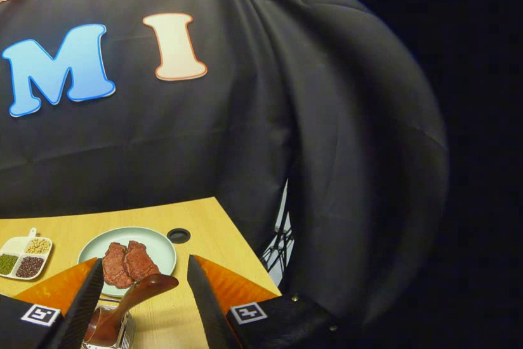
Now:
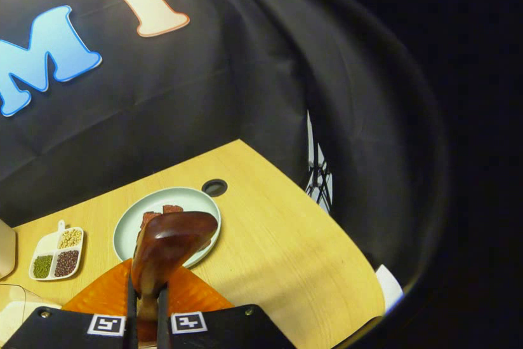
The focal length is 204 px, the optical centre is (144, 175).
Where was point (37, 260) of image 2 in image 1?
[1, 257]
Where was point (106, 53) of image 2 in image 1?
[121, 86]
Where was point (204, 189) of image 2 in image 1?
[169, 235]
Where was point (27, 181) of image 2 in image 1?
[11, 182]
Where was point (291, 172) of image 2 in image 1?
[253, 235]
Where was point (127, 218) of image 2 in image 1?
[95, 243]
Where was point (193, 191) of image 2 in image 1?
[159, 235]
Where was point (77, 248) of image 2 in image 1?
[43, 257]
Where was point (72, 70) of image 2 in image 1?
[85, 93]
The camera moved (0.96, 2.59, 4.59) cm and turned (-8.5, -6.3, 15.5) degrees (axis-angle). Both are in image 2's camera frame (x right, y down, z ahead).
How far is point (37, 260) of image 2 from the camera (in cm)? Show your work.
Same point in image 1: (1, 257)
Lens distortion: too large to triangulate
Depth: about 40.0 cm
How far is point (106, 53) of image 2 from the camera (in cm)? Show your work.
Same point in image 1: (121, 86)
Lens distortion: too large to triangulate
Depth: about 44.4 cm
